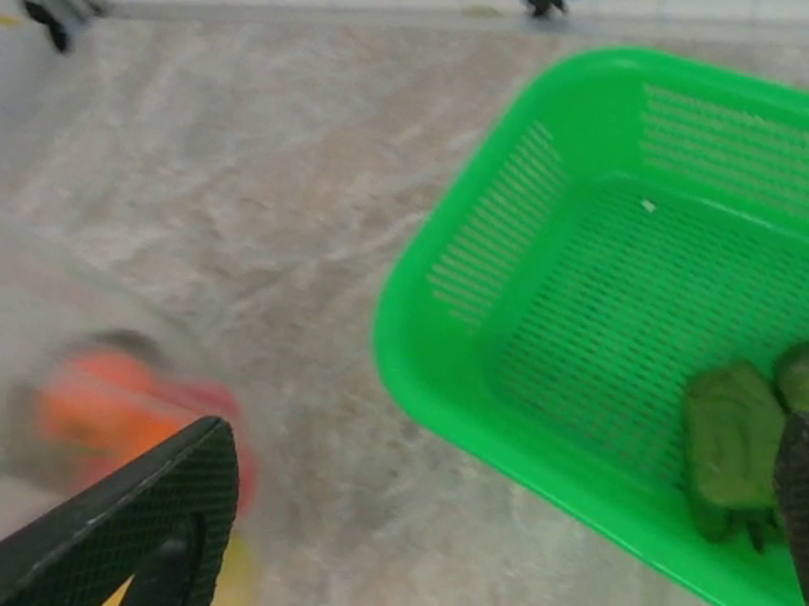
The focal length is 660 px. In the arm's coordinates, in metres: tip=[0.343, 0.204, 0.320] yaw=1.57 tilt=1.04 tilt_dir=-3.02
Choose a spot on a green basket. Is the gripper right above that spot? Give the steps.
Green basket: pixel (502, 311)
Spot straight below the gripper: (621, 583)
Offset right in the picture ≈ -0.061 m
Offset up in the picture ≈ 0.159 m
Picture right, in the arm's axes = (cos(yaw), sin(yaw)) = (cos(1.57), sin(1.57)) = (0.001, 1.000)
Picture up, in the arm's axes = (-sin(yaw), cos(yaw)) = (-1.000, 0.001)
Move = offset right × picture right + offset up × picture up = -0.061 × (0.001, 1.000) + 0.159 × (-1.000, 0.001) = (-0.159, -0.061) m
Goal = tip + move = (0.343, 0.204) + (-0.159, -0.061) = (0.184, 0.143) m
Distance to move = √((-0.159)² + (-0.061)²) = 0.170 m
Lined up (within 0.02 m)? 0.170 ≥ 0.02, so no
